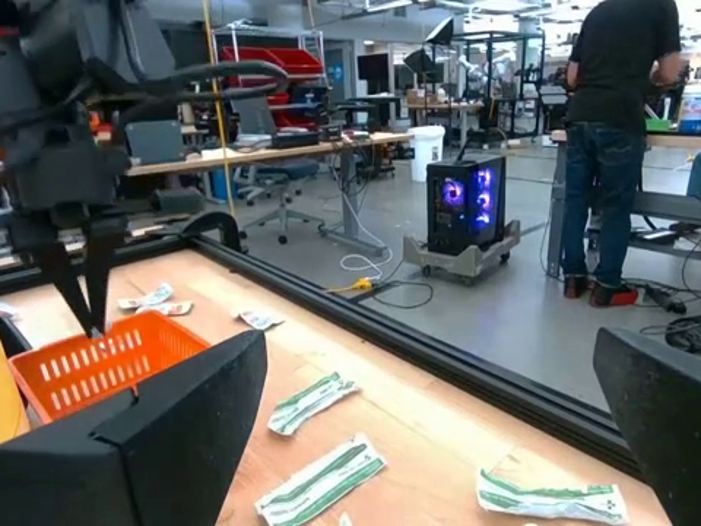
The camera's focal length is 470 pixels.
range delta the wrapped strips at <327, 479> minus pixel <209, 396>:
9in
est. distance pixel <85, 412> to the wrapped strips at <327, 479>:
10in
pixel <440, 271> z-depth:
96in
which farther pixel <85, 412> vs pixel <451, 173>:
pixel <451, 173>
pixel <82, 95> vs pixel <219, 497> closest:
pixel <219, 497>
pixel <453, 133> depth value:
167in
